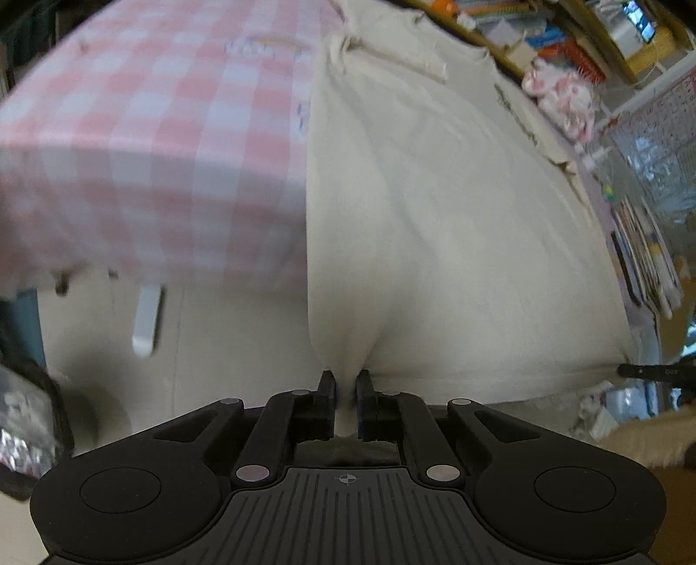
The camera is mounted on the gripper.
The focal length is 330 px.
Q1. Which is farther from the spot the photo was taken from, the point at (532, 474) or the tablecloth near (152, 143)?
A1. The tablecloth near (152, 143) is the farther one.

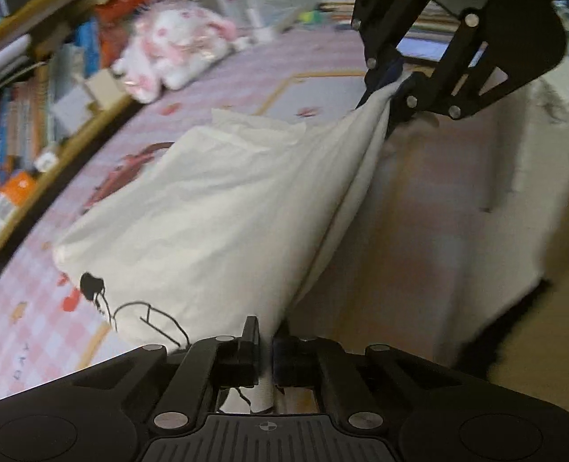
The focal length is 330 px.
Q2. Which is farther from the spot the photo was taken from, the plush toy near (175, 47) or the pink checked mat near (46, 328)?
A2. The plush toy is the farther one.

